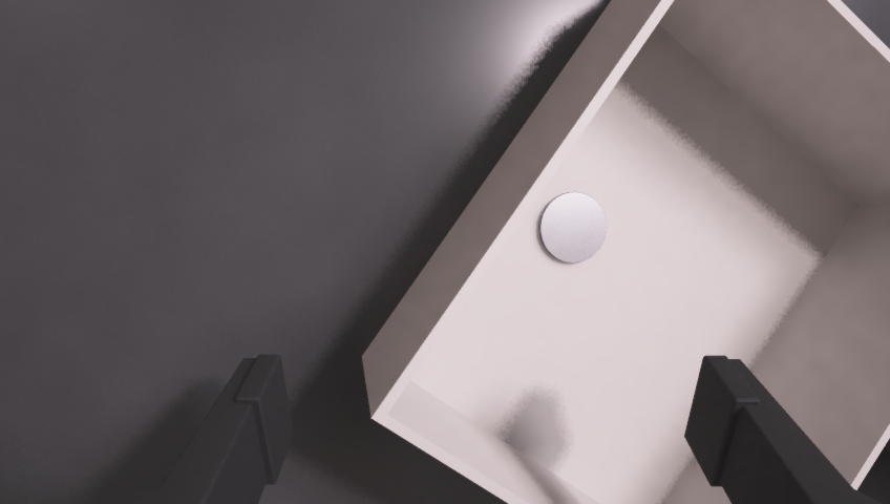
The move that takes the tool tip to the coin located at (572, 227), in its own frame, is 1.2 inches right, 0.9 inches up and 2.3 inches forward.
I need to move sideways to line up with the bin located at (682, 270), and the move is 2.9 inches right.
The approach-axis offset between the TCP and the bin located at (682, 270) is 2.5 inches.
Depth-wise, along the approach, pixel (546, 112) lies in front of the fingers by 2.2 inches.
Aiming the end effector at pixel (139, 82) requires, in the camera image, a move up.
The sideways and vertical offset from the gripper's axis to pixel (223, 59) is 3.1 inches left and 3.0 inches up.
